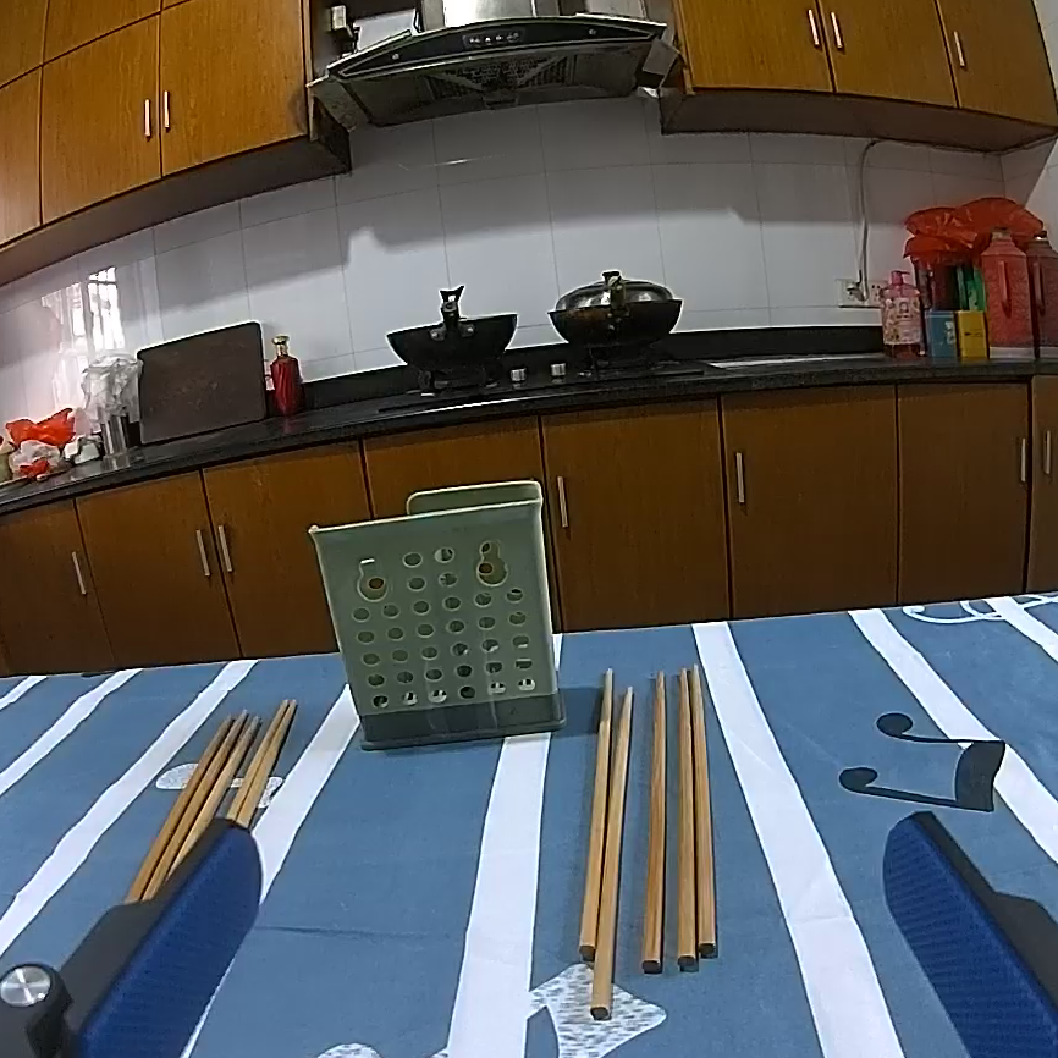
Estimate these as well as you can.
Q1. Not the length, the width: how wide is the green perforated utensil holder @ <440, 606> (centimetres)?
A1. Around 12.8 centimetres, I'd say.

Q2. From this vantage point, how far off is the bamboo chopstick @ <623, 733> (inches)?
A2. Around 17.2 inches.

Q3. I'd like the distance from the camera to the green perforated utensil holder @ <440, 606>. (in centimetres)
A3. Close to 42.8 centimetres.

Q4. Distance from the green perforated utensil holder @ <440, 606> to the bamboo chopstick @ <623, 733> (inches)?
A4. approx 5.1 inches

